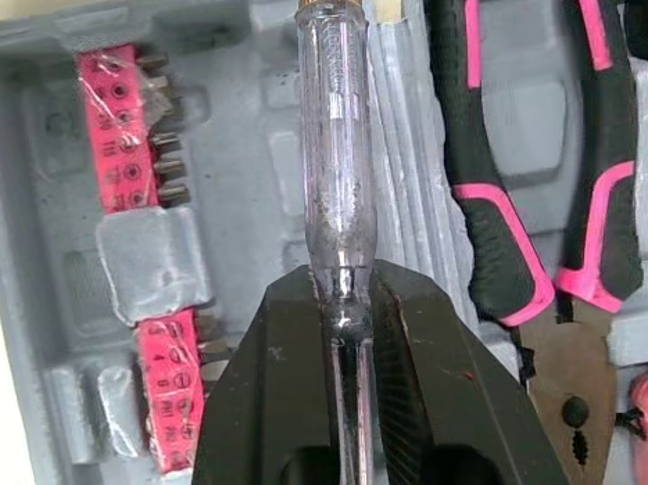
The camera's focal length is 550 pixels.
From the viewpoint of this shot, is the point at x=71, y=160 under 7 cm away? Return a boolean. false
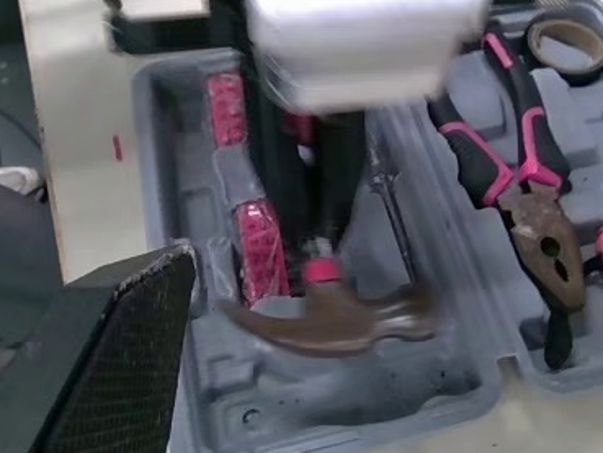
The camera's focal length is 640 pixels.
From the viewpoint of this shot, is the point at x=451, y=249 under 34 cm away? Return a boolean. true
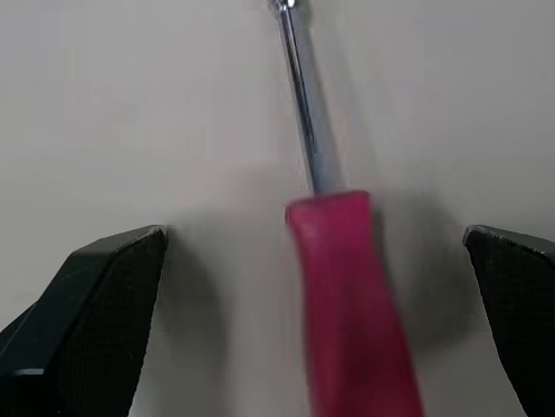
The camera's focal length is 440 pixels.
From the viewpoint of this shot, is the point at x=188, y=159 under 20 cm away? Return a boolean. true
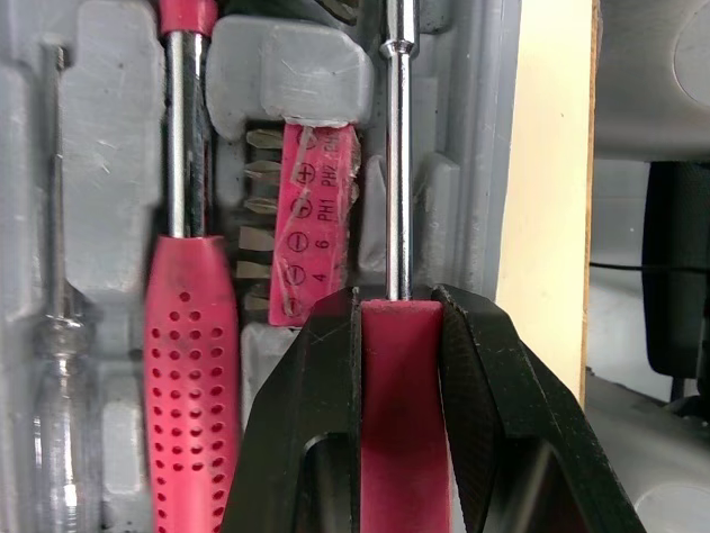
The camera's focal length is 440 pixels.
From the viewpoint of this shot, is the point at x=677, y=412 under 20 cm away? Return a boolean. false
